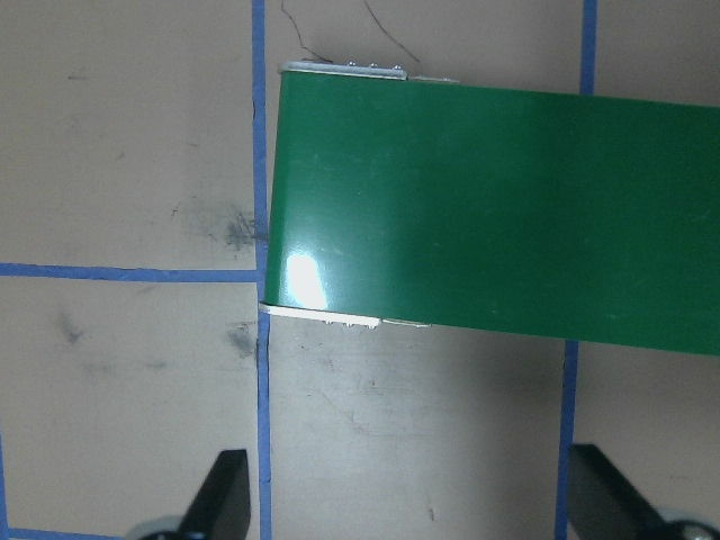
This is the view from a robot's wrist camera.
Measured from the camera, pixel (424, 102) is 0.324 metres away.
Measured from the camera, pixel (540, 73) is 0.381 metres away.
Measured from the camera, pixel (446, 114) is 0.324 metres away.
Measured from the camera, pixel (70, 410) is 0.444 metres away.
